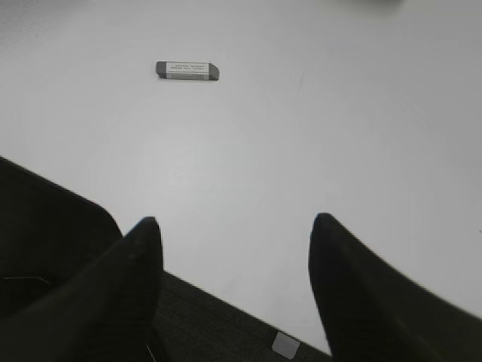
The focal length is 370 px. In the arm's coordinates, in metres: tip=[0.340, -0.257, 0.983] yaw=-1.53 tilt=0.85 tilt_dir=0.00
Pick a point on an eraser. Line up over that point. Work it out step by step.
Eraser: at (168, 69)
Spot straight below the gripper: (226, 298)
Error right in the image ≈ -0.058 m
Error up in the image ≈ 0.221 m
Image right, in the arm's axes = (cos(yaw), sin(yaw)) = (cos(-1.53), sin(-1.53)) = (0.041, -0.999)
Image up, in the arm's axes = (-sin(yaw), cos(yaw)) = (0.999, 0.041)
Move = error right × image right + error up × image up = -0.058 × (0.041, -0.999) + 0.221 × (0.999, 0.041) = (0.218, 0.067) m
Target = tip + move = (0.340, -0.257) + (0.218, 0.067) = (0.558, -0.190) m
Distance to move = √(0.218² + 0.067²) = 0.228 m
Lined up already (within 0.02 m)? 0.228 ≥ 0.02, so no
